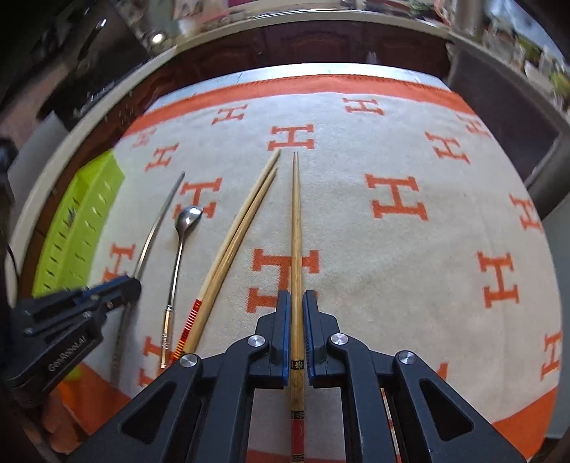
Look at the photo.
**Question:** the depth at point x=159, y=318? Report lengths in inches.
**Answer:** The camera is 5.5 inches from point x=159, y=318.

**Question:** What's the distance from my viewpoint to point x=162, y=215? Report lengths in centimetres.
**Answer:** Depth: 18.5 centimetres.

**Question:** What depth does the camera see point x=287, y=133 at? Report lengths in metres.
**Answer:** About 0.211 metres from the camera.

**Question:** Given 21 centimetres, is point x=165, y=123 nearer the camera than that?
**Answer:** no

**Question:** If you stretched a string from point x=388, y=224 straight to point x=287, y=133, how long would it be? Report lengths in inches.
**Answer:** roughly 5.6 inches

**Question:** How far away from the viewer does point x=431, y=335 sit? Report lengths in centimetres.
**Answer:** I'd estimate 11.2 centimetres.

